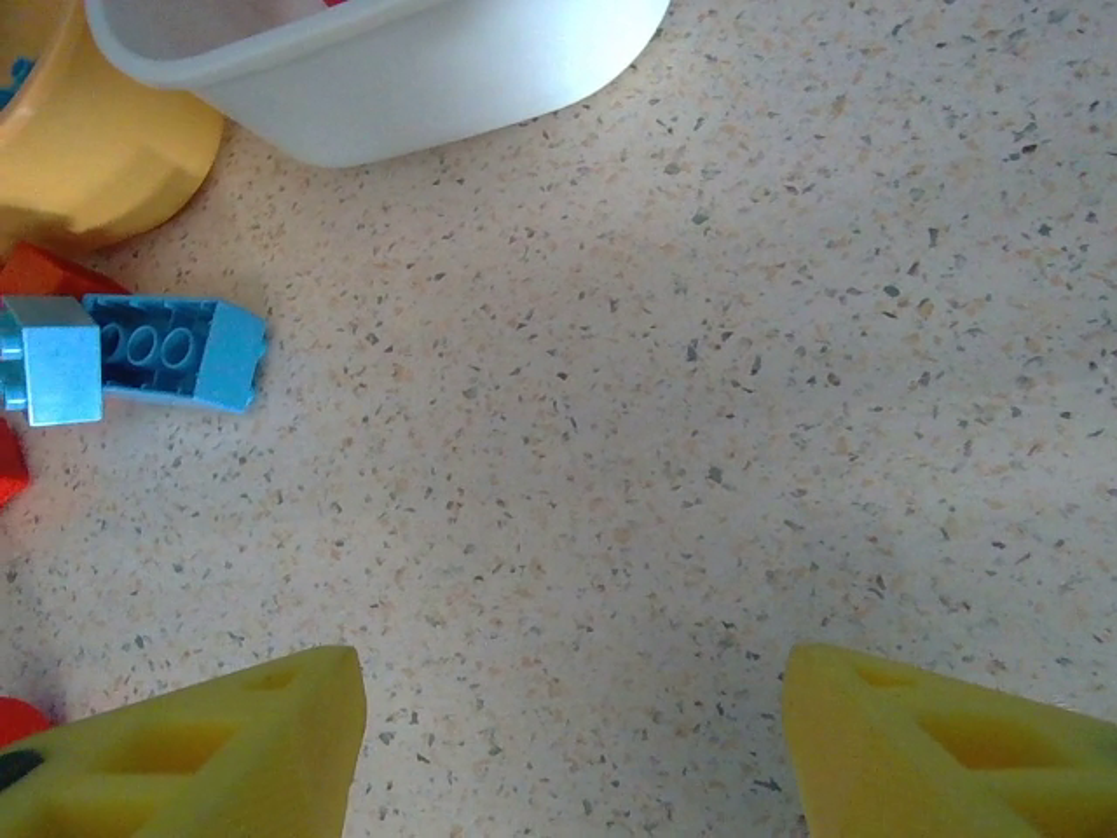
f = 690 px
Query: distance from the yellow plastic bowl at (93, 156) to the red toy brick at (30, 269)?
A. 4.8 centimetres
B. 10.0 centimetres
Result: A. 4.8 centimetres
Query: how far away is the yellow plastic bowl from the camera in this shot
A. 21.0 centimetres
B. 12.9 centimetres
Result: A. 21.0 centimetres
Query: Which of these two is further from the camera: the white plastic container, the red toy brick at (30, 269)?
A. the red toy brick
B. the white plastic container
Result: A. the red toy brick
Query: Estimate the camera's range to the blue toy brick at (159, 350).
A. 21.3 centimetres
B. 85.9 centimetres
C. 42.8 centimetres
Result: A. 21.3 centimetres
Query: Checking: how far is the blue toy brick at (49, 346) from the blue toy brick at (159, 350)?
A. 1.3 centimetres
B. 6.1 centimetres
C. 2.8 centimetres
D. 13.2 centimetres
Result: C. 2.8 centimetres
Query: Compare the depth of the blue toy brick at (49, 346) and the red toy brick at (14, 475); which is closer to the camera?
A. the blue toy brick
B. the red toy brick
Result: A. the blue toy brick
